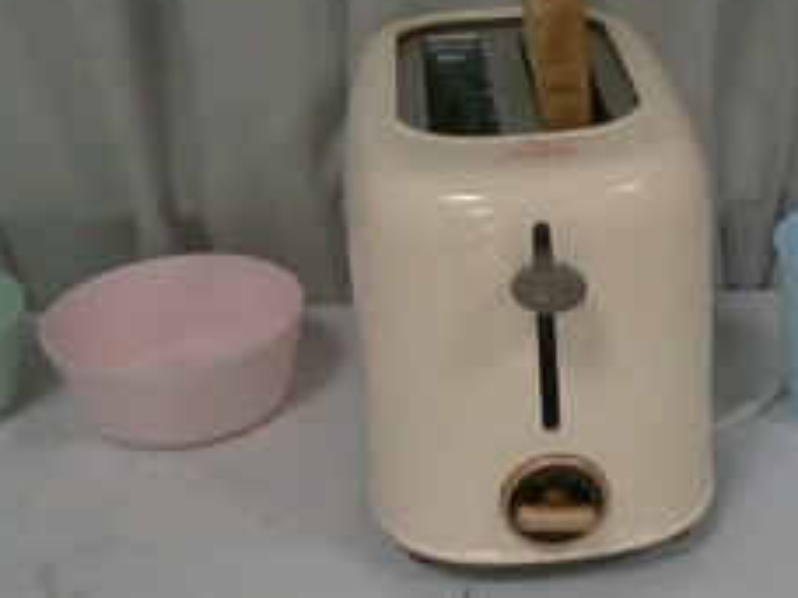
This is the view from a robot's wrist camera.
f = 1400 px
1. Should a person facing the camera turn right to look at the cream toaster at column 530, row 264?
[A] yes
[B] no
B
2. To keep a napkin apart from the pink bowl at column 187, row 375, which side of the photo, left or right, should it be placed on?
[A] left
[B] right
B
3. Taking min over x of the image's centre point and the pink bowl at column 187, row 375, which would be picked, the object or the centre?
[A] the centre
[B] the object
B
